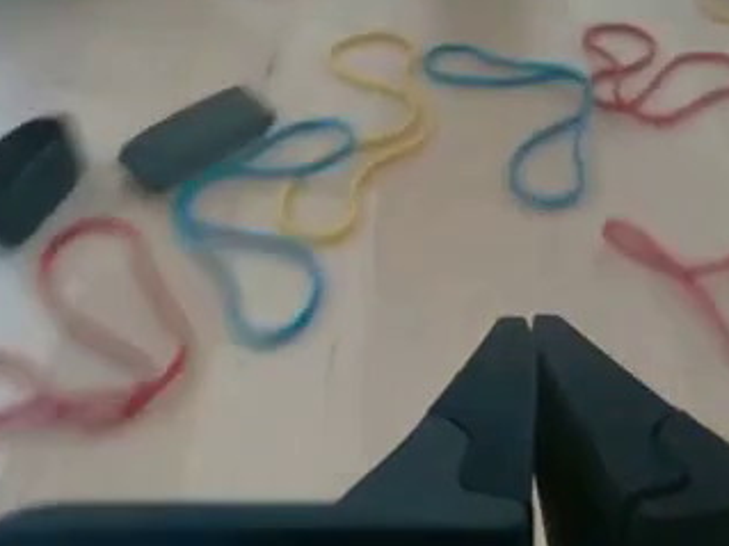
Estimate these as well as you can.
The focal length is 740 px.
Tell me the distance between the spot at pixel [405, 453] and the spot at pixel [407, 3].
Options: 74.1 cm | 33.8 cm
33.8 cm
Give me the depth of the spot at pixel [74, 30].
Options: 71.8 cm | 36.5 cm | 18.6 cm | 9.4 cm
36.5 cm
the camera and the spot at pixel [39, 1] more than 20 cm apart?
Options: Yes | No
Yes
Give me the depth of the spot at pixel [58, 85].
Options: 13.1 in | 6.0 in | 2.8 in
13.1 in
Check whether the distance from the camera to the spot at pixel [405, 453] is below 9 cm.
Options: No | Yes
Yes
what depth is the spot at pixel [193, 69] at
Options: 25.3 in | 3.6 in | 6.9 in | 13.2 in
13.2 in
